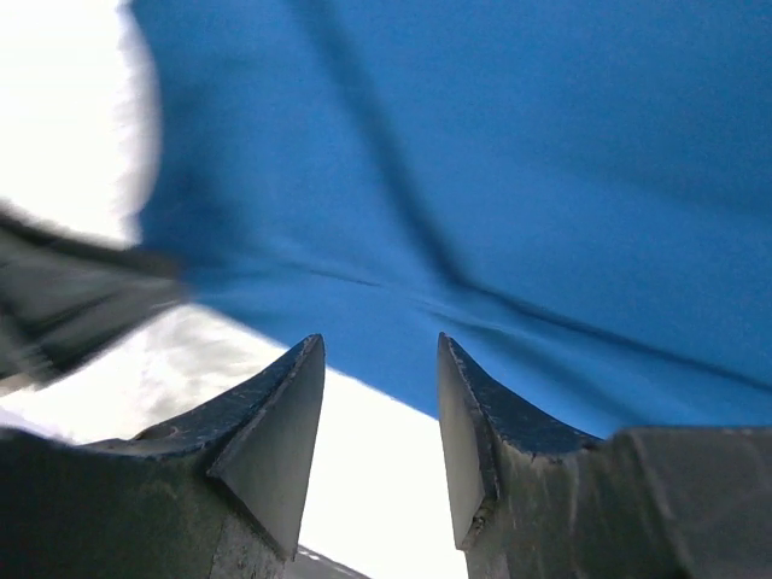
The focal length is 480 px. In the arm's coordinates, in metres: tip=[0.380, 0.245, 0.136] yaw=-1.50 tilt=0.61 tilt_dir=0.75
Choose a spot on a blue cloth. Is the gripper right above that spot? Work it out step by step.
Blue cloth: at (528, 180)
Where the gripper would land: (477, 240)
Gap right in the picture ≈ 0.023 m
Gap up in the picture ≈ 0.032 m
Picture right, in the arm's axes = (cos(yaw), sin(yaw)) = (cos(-1.50), sin(-1.50)) = (0.071, -0.997)
Picture up, in the arm's axes = (-sin(yaw), cos(yaw)) = (0.997, 0.071)
Move = gap right × picture right + gap up × picture up = 0.023 × (0.071, -0.997) + 0.032 × (0.997, 0.071) = (0.034, -0.021) m
Target = tip + move = (0.380, 0.245) + (0.034, -0.021) = (0.414, 0.224) m
Distance to move = √(0.034² + (-0.021)²) = 0.040 m
Lined up (within 0.02 m)? 0.040 ≥ 0.02, so no
